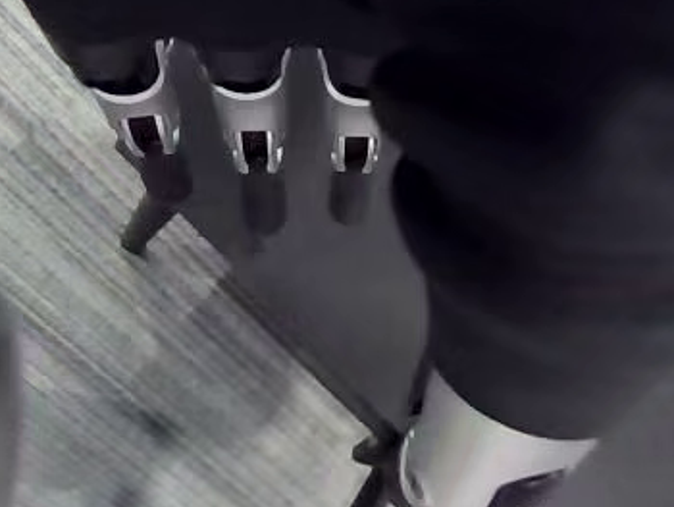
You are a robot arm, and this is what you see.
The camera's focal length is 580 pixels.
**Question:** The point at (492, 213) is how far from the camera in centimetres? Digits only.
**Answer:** 12.3

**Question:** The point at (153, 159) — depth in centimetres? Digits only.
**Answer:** 20.1

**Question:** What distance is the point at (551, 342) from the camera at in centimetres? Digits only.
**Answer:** 14.1

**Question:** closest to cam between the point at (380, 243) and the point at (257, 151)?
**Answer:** point at (257, 151)

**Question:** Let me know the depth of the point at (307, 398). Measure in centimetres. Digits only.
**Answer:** 67.6

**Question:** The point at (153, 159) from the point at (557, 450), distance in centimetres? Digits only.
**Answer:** 16.7

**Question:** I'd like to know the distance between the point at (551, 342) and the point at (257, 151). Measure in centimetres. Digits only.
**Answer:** 12.8

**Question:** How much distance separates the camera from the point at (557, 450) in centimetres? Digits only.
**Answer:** 19.1

